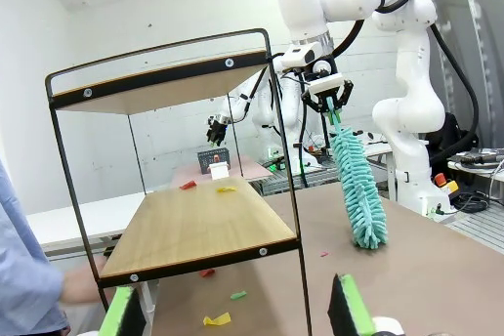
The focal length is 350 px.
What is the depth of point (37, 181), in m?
2.109
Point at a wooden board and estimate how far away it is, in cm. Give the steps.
Pixel: (197, 226)
Opposite edges: (118, 243), (273, 210)
Span in the image = √((273 - 118)² + (243 - 210)²) = 158 px
Physical span ≈ 19.2 cm
Depth = focal length · physical span / span in the image = 350 · 19.2 / 158 = 42.5 cm
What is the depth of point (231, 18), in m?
3.568
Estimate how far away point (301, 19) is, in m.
0.675
